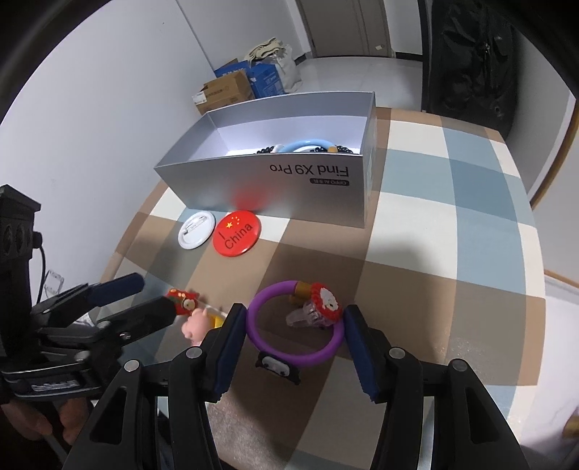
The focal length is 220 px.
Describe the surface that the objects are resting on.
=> A table with a checkered cloth
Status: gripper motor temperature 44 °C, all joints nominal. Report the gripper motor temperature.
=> 44 °C
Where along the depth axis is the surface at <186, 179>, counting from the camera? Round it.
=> roughly 17 centimeters
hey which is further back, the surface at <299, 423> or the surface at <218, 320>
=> the surface at <218, 320>
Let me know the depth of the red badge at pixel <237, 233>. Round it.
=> roughly 17 centimeters
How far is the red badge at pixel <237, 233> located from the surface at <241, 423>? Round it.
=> roughly 14 centimeters
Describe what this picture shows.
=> A black robotic gripper holds a purple ring-shaped item with small trinkets over a checkered table, near a grey bin and two round badges, one red and one white.
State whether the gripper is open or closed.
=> Partly closed, around a purple ring
